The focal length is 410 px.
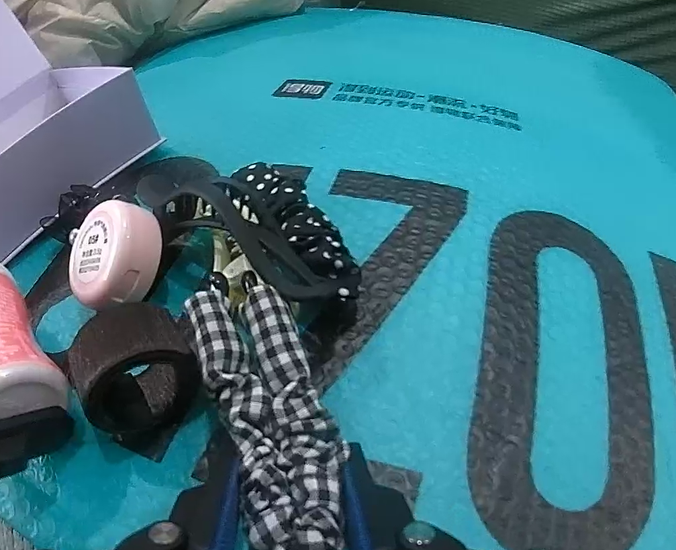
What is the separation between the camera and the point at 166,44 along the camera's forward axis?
0.457 meters

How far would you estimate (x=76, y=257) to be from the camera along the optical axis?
16.1cm

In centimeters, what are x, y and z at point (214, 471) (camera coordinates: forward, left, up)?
(8.9, 3.0, -4.7)

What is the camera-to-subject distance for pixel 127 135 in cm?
22.7

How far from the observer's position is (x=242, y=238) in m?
0.143

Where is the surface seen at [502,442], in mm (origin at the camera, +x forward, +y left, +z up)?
(127, -59, -55)

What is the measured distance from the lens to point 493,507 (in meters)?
0.112

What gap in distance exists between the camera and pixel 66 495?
11.1cm

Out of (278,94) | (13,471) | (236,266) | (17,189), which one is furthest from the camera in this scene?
(278,94)

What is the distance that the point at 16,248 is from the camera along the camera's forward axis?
0.194m

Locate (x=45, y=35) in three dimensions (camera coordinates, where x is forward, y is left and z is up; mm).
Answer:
(338, 324, 308)

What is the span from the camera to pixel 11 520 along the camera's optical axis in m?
0.101

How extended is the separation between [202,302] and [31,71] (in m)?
0.391

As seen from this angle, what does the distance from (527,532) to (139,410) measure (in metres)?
0.139

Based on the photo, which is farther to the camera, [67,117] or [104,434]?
[67,117]

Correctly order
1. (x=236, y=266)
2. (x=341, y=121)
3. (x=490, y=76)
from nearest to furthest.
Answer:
(x=236, y=266), (x=341, y=121), (x=490, y=76)

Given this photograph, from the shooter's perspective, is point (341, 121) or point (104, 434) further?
point (341, 121)

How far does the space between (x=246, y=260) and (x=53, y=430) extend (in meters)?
0.097

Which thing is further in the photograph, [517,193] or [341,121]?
[341,121]

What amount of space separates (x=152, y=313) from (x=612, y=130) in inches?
14.07

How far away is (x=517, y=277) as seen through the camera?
0.176m

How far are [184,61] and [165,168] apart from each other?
9.43 inches

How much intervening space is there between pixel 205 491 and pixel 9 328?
0.328 ft
